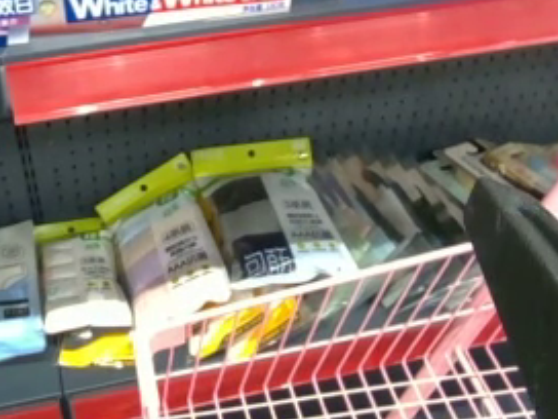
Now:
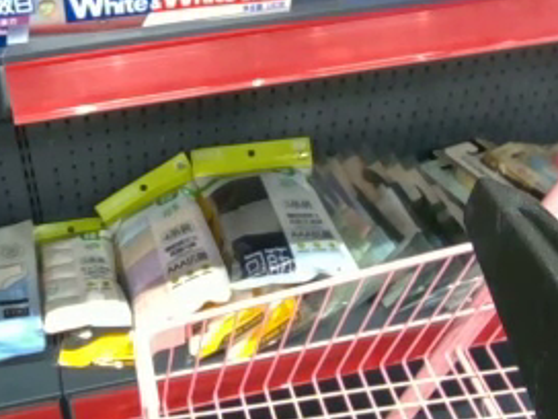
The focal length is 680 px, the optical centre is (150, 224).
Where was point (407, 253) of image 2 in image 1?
[406, 253]
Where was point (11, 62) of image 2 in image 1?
[12, 62]
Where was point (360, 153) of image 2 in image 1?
[359, 153]
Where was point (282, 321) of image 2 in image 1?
[282, 321]
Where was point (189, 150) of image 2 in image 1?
[190, 151]
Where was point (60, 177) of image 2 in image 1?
[60, 178]
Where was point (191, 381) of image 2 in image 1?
[191, 380]
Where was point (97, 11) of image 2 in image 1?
[97, 11]
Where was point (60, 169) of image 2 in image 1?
[60, 169]
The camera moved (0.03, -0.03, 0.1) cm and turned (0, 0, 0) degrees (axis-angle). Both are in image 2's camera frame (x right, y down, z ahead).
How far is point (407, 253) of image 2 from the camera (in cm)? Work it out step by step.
Match in image 1: (406, 253)
Lens distortion: small
With the camera's turn undone = (406, 253) rotated by (0, 0, 0) degrees = (406, 253)
Disparity in x = 406 - 407 = -1 px, too small to triangulate
Depth ~ 83.2 cm
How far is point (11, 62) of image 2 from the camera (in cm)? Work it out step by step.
Match in image 1: (12, 62)
Lens distortion: small
With the camera's turn undone = (12, 62) rotated by (0, 0, 0) degrees = (12, 62)
Disparity in x = 12 - 11 = 1 px, too small to triangulate
Depth ~ 43.7 cm
